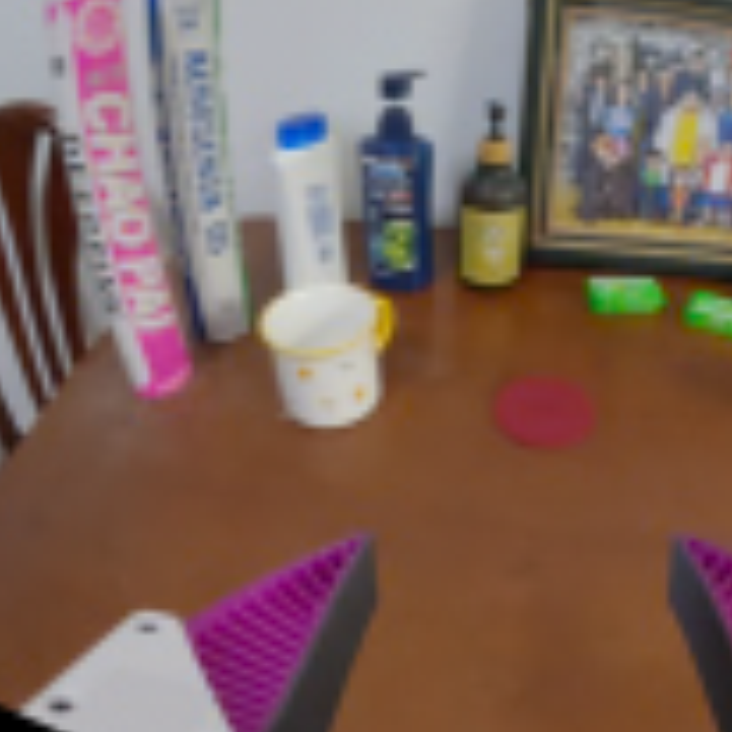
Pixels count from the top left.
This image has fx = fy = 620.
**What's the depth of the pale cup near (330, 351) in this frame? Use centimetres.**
47.1 cm

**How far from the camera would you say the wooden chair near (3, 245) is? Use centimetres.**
72.3 cm

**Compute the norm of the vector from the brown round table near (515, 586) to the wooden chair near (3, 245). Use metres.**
0.747 m

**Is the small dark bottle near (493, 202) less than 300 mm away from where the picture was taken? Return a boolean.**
false

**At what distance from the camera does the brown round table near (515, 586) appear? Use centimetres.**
39.5 cm

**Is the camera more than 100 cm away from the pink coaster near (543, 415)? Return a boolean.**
false

